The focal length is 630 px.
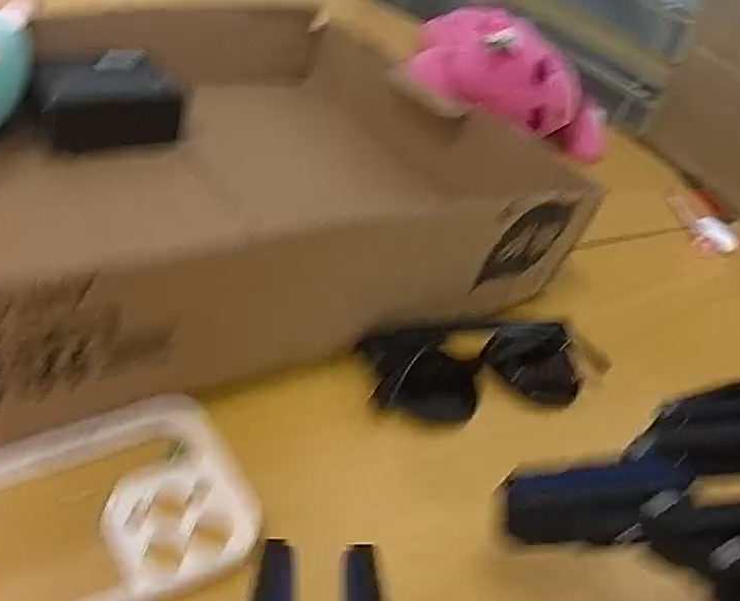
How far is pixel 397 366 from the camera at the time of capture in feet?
0.924

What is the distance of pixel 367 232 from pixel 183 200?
0.169m

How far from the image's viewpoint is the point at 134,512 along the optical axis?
0.202m

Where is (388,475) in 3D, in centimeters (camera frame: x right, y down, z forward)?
(0.8, 7.2, 25.0)

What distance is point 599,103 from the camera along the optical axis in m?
0.875

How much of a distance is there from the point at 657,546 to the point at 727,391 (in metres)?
0.080

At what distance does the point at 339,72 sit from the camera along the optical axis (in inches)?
20.80

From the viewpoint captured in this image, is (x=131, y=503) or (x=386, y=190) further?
(x=386, y=190)

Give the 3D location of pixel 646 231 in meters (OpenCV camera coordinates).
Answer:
(0.267, -0.073, 0.561)

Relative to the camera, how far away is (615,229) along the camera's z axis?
533 millimetres

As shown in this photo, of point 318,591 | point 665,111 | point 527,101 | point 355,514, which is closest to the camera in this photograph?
point 318,591

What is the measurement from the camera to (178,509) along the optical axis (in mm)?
207

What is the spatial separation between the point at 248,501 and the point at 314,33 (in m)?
0.458

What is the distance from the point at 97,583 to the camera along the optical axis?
177 mm

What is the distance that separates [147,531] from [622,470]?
0.522 feet

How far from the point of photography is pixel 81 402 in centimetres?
20.0

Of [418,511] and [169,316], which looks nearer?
[169,316]

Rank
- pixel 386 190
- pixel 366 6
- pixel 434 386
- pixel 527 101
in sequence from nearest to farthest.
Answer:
pixel 434 386, pixel 386 190, pixel 527 101, pixel 366 6

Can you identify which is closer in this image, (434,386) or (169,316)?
(169,316)

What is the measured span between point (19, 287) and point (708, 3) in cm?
87.2

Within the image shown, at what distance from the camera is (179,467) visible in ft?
0.721

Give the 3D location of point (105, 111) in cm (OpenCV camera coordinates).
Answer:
(-16.4, -12.6, 36.1)

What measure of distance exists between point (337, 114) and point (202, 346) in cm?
35.6
